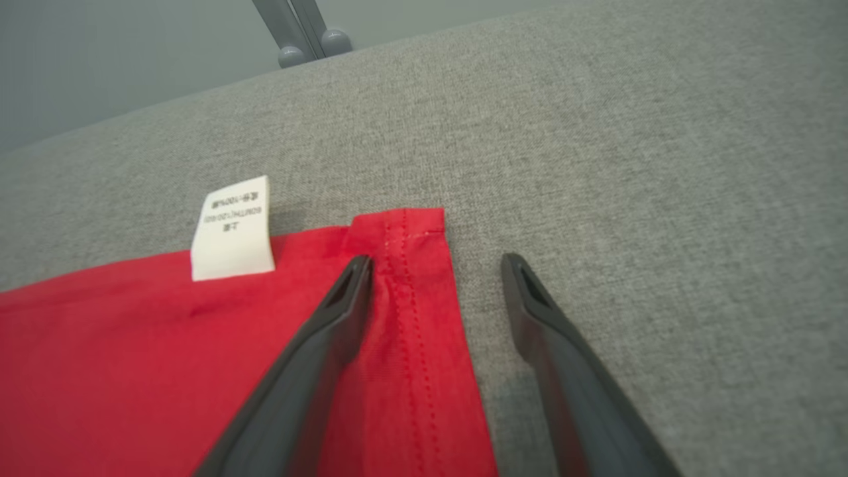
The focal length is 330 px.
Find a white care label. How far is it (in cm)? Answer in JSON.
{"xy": [230, 246], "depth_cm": 10.3}
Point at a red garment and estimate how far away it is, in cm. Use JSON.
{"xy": [140, 348], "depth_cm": 9.9}
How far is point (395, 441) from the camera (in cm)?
7.8
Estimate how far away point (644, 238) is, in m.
0.096
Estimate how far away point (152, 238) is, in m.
0.124
